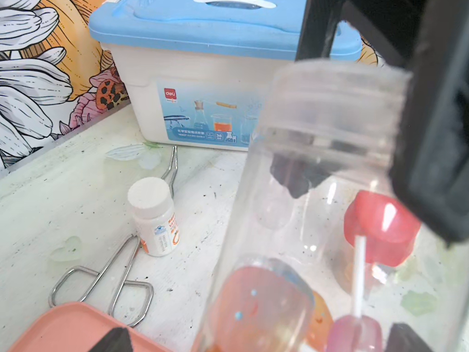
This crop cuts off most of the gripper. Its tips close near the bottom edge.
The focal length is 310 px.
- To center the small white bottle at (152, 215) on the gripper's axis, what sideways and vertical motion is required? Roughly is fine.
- Left by 11 centimetres, down by 9 centimetres
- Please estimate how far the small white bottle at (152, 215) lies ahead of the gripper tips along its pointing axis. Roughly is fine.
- 20 centimetres
